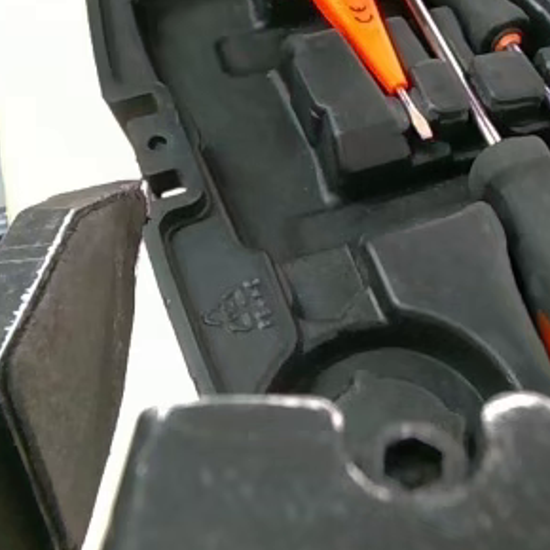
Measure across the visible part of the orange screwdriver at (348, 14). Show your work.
Actual size ≈ 1.6 cm
Opposite edges: (330, 24), (374, 2)
Size in the image = √((374 - 330)² + (24 - 2)²) = 49 px
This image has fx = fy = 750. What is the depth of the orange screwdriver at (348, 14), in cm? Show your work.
Depth = focal length × actual size / size in the image = 750 × 1.6 / 49 = 24.5 cm
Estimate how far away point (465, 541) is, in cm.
4.4
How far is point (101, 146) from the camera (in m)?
0.248
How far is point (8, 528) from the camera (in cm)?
6.4
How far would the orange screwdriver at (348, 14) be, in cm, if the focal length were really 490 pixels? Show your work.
Depth = focal length × actual size / size in the image = 490 × 1.6 / 49 = 16.0 cm
